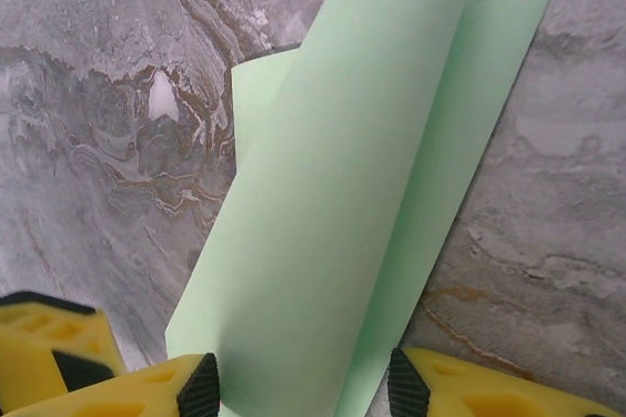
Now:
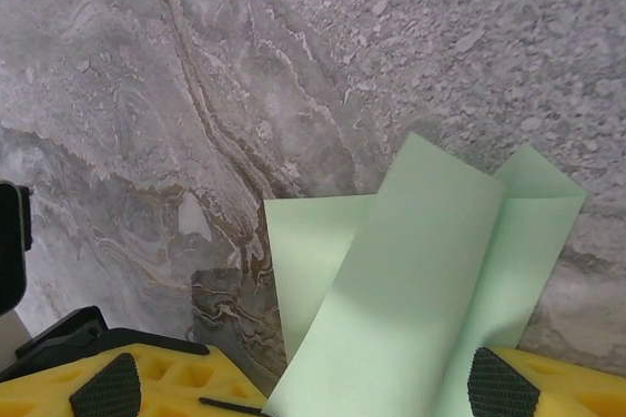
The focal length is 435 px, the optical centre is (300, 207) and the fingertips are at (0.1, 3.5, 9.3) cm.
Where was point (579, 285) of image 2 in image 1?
[551, 75]
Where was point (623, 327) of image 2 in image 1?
[595, 114]
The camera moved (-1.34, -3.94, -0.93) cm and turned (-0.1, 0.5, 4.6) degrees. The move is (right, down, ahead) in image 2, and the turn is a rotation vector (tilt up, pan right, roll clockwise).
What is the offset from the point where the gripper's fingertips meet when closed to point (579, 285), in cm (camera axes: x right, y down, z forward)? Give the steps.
In image 1: (551, 75)
Lens distortion: small
Corrected for the turn = (551, 75) rotated by (0.1, -0.5, -4.6) degrees = (535, 55)
Parallax in y = 55 - 285 = -230 px
Pixels from centre = 55 - 207 = -152 px
Depth = (focal length · move down - pixels from centre · move ahead) / parallax = (435 · (-3.94) - (-152) · (-0.93)) / (-230) = (-1713.9 - 141.36) / (-230) = -1855.26 / (-230) = 8.1 cm
Right of the camera = (x - centre x) · depth / focal length = (579 - 300) · 8.1 / 435 = 5.2 cm
Down from the camera = (y - centre y) · depth / focal length = (285 - 207) · 8.1 / 435 = 1.5 cm
From the fingertips = (right, down, depth) - fingertips = (5.2, 1.5, 8.1) - (0.1, 3.5, 9.3) = (5.1, -2.0, -1.2) cm
Between the fingers? no
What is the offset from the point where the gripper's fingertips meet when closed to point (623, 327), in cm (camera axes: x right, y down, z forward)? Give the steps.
In image 1: (595, 114)
Lens distortion: small
Corrected for the turn = (595, 114) rotated by (0.1, -0.5, -4.6) degrees = (581, 91)
Parallax in y = 91 - 327 = -236 px
Pixels from centre = 91 - 207 = -116 px
Depth = (focal length · move down - pixels from centre · move ahead) / parallax = (435 · (-3.94) - (-116) · (-0.93)) / (-236) = (-1713.9 - 107.88) / (-236) = -1821.78 / (-236) = 7.7 cm
Right of the camera = (x - centre x) · depth / focal length = (623 - 300) · 7.7 / 435 = 5.7 cm
Down from the camera = (y - centre y) · depth / focal length = (327 - 207) · 7.7 / 435 = 2.1 cm
From the fingertips = (right, down, depth) - fingertips = (5.7, 2.1, 7.7) - (0.1, 3.5, 9.3) = (5.6, -1.4, -1.6) cm
Between the fingers? no
